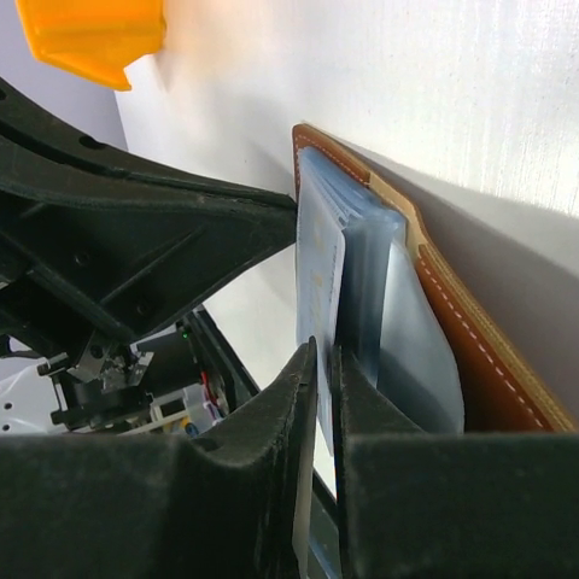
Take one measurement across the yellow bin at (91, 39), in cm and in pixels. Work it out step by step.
True size ≈ 7.8 cm
Opposite edges: (29, 45), (161, 45)
Size in pixels = 161 − 29 = 132 px
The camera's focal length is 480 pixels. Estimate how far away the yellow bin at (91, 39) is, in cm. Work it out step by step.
Distance = focal length × true size / size in pixels = 480 × 7.8 / 132 = 28.4 cm
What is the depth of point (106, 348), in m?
0.187
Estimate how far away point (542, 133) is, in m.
0.092
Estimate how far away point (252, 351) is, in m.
0.345
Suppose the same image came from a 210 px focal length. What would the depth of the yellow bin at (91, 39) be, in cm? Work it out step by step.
Distance = focal length × true size / size in pixels = 210 × 7.8 / 132 = 12.4 cm
